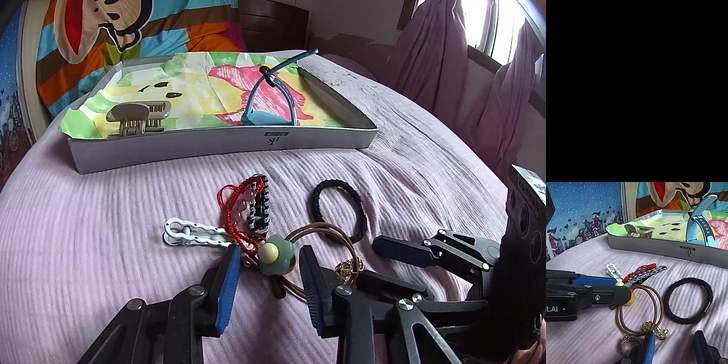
Q1. Can you tell how much farther the camera is from the spot at pixel (576, 218) than from the spot at pixel (657, 292)? A rough figure will do.
A1. 70 cm.

Q2. Less than 31 cm from the camera: is that where the yellow bead at (630, 300) is? Yes or no?
A2. Yes.

Q3. What is the depth value of the spot at pixel (583, 236)? A rough figure will do.
A3. 94 cm.

Q4. Is the spot at pixel (597, 354) less than 7 cm away from where the picture was taken? Yes or no?
A4. No.

Q5. Quick one: depth of the spot at pixel (702, 222)? A rough figure will do.
A5. 19 cm.

Q6. For this image, determine the depth of the spot at pixel (646, 298). A rough figure will do.
A6. 16 cm.

Q7. Compute the depth of the spot at pixel (721, 307) in camera coordinates. A rough figure will do.
A7. 11 cm.

